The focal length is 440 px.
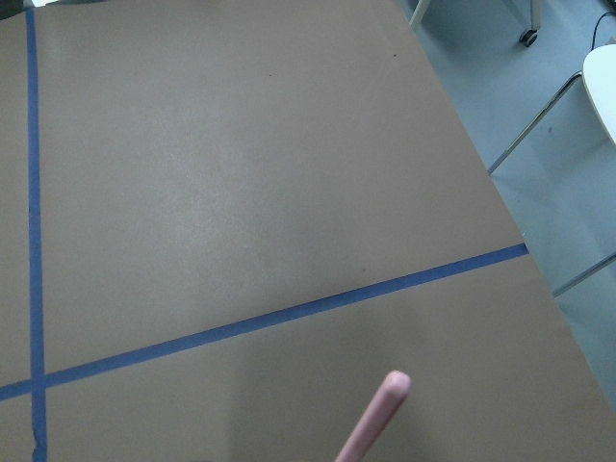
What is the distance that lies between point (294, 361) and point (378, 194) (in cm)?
16.4

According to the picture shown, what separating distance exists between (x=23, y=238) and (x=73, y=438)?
17.3 centimetres

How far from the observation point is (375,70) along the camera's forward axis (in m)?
0.47

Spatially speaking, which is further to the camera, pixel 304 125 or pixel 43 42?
pixel 43 42

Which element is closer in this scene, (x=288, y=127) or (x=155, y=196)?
(x=155, y=196)

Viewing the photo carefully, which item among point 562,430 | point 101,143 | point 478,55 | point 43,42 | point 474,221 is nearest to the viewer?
point 562,430

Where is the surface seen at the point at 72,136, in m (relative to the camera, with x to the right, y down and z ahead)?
(-0.226, -0.089, 0.424)

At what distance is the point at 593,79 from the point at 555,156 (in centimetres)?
50.5

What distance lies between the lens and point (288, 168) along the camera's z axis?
41.2cm

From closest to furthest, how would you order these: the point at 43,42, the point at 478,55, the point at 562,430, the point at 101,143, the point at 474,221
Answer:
the point at 562,430 < the point at 474,221 < the point at 101,143 < the point at 43,42 < the point at 478,55

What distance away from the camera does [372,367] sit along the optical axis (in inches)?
13.30

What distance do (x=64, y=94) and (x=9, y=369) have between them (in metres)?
0.27

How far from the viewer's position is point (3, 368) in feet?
1.09

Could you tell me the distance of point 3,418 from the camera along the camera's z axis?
1.046 ft

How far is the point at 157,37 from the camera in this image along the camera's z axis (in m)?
0.48

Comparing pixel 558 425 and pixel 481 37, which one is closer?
pixel 558 425

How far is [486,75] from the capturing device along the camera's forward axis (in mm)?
1613

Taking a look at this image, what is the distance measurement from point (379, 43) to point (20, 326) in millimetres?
431

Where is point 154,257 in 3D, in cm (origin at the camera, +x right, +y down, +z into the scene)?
(-13.0, 2.3, 37.3)

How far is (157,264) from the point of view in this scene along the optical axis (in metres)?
0.37

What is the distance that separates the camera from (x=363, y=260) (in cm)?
37.5

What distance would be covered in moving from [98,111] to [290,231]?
23.1 centimetres

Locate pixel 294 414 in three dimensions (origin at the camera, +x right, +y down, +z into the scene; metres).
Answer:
(-0.011, 0.134, 0.323)
